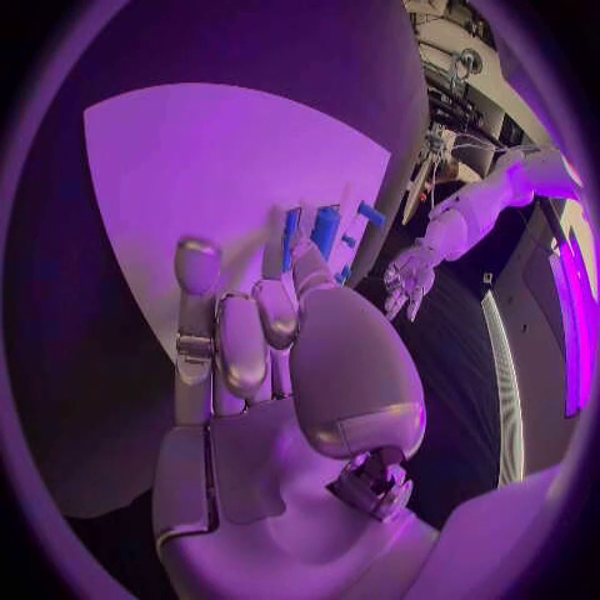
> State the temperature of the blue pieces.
I can't tell their temperature from a photo.
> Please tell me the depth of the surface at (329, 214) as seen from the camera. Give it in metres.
~0.154 meters
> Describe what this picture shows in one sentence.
A purple-tinted fisheye view shows a robotic hand in front of a pale panel with several small blue objects on it, with another robotic arm and hand at the right.
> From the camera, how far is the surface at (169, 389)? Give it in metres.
~0.127 meters
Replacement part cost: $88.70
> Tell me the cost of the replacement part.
The replacement part costs $88.70.
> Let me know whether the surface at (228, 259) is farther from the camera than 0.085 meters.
yes
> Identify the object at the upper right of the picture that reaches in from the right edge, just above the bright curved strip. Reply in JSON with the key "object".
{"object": "robotic arm with a hand"}
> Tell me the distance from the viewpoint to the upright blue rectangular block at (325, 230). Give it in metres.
~0.159 meters
